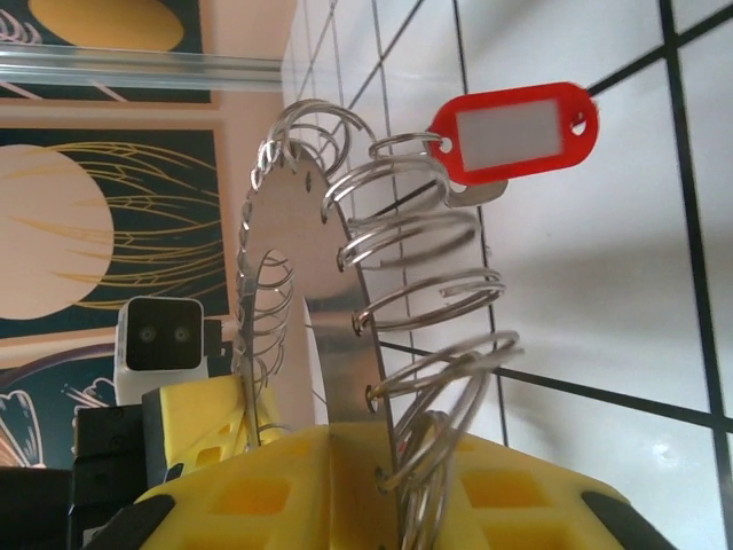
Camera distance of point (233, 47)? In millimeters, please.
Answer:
The depth is 699 millimeters.
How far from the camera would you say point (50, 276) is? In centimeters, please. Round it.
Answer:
That's 67 centimeters.
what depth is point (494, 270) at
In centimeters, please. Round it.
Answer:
Around 20 centimeters.
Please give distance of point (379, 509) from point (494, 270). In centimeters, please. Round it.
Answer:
roughly 15 centimeters
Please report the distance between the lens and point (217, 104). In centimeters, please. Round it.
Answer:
About 75 centimeters.
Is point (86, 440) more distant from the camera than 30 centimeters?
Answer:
No
